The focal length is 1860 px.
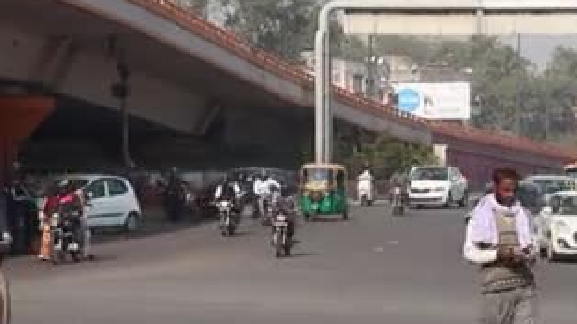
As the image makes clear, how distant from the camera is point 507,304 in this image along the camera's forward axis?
12647 mm

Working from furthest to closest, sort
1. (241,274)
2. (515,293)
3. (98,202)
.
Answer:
(98,202) > (241,274) > (515,293)

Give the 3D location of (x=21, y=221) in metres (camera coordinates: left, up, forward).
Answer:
(5.49, -1.22, 38.48)

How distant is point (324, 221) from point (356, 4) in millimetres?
7326

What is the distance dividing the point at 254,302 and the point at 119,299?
1909mm

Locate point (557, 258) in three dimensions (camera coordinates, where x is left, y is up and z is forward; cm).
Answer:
(-517, -185, 3566)

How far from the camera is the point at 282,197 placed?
38.5 metres

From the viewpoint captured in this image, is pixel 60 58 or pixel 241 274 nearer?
pixel 241 274

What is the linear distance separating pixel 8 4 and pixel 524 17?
62.5ft

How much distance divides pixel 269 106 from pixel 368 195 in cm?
900

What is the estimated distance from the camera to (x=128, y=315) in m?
22.1

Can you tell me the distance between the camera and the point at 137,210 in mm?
47180

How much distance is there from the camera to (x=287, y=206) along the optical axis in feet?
122

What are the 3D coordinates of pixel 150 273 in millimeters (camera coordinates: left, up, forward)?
(2383, -1921, 32329)

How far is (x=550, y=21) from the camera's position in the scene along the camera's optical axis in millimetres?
58937

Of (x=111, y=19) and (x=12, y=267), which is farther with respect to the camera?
(x=111, y=19)

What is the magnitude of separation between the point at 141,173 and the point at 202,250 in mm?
21080

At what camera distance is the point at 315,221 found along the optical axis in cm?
5364

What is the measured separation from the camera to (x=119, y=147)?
261 feet

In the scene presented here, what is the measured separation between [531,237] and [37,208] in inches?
1091

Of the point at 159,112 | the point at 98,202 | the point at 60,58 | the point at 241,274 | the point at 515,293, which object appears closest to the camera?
the point at 515,293

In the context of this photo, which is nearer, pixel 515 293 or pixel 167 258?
pixel 515 293

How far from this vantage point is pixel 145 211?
5626 cm
